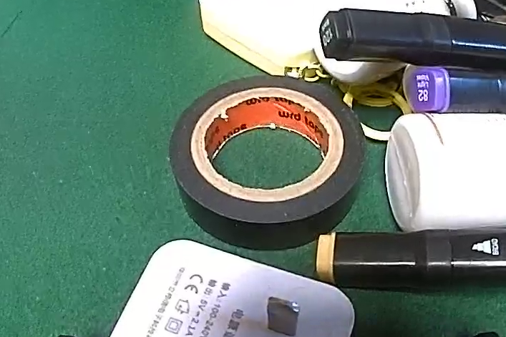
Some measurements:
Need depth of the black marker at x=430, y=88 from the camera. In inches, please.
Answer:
4.7
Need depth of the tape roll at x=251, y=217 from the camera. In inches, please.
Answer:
4.9
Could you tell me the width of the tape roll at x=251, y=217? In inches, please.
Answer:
2.3
